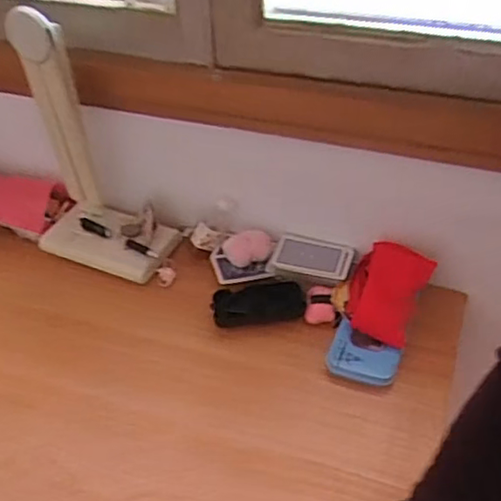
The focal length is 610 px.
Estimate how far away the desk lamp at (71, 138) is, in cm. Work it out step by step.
Endpoints: (4, 21), (153, 277)
True size ≈ 35.7 cm
Apparent size = √((153 − 4)² + (277 − 21)²) = 296 px
Distance from the camera = focal length × true size / apparent size = 610 × 35.7 / 296 = 73.6 cm
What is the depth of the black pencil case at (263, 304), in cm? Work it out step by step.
Endpoints: (210, 308), (306, 297)
True size ≈ 11.7 cm
Apparent size = √((306 − 210)² + (308 − 297)²) = 97 px
Distance from the camera = focal length × true size / apparent size = 610 × 11.7 / 97 = 73.6 cm
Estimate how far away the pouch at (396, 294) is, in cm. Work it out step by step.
Endpoints: (404, 245), (367, 336)
True size ≈ 11.9 cm
Apparent size = √((404 − 367)² + (336 − 245)²) = 98 px
Distance from the camera = focal length × true size / apparent size = 610 × 11.9 / 98 = 74.1 cm
